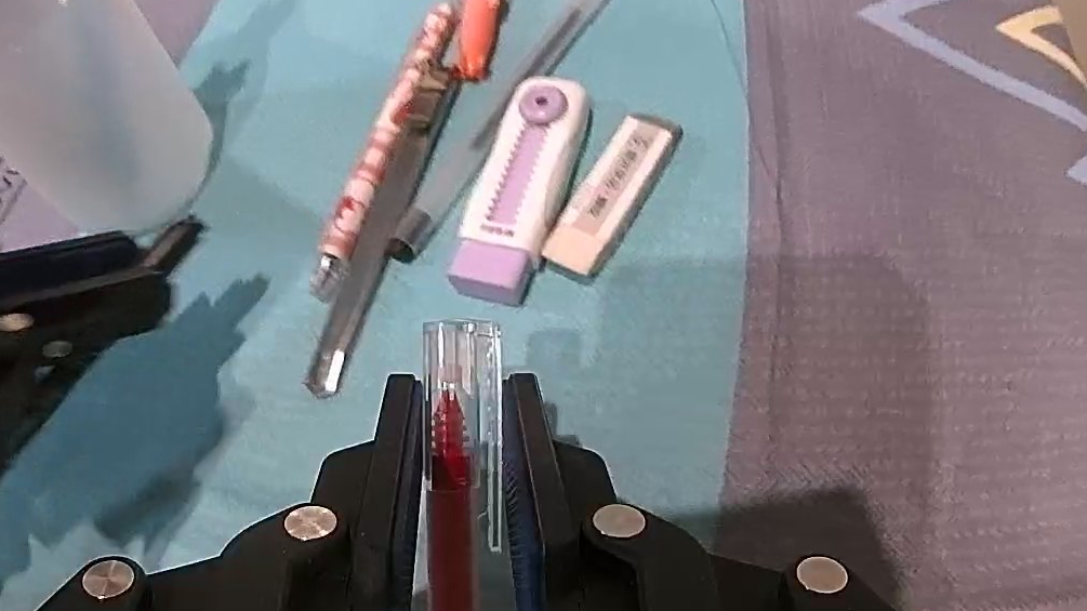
1. Of the statements the red pen at x=455, y=522 is nearer or the red-and-white patterned pen at x=382, y=155 is nearer, regarding closeness to the lens, which one is an error?
the red-and-white patterned pen is nearer
2. Which is safer from a crop that removes the bottom part of the photo, the lilac-and-white eraser or the red pen at x=455, y=522?
the lilac-and-white eraser
3. With scissors working up from the picture's bottom, which of the lilac-and-white eraser or the red pen at x=455, y=522 do they reach first?
the red pen
